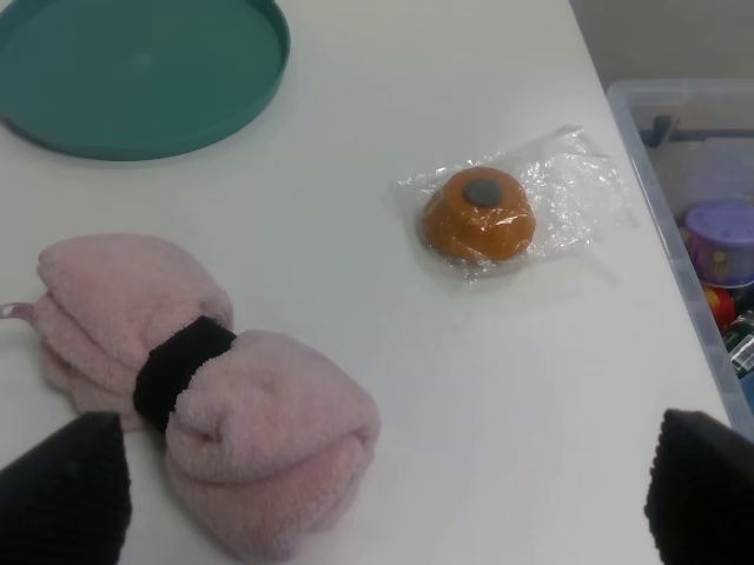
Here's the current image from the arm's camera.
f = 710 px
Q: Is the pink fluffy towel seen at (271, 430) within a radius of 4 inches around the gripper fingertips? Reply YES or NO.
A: NO
